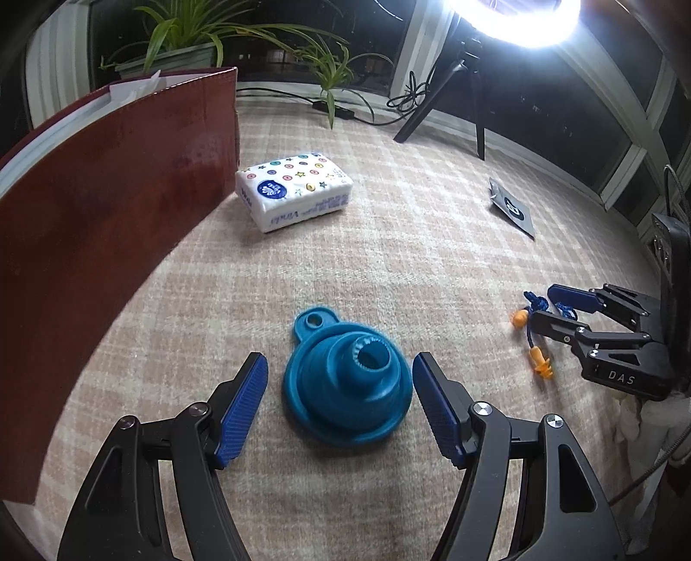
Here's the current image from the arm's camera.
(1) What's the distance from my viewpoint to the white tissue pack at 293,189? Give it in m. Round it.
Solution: ~0.17 m
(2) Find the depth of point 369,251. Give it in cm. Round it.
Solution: ~18 cm
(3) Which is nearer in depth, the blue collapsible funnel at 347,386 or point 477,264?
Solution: the blue collapsible funnel at 347,386
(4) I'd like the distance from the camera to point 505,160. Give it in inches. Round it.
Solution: ~16 in
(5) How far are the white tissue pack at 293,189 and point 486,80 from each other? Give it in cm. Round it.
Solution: ~52 cm
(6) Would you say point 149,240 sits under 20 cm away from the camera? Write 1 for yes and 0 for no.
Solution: 1
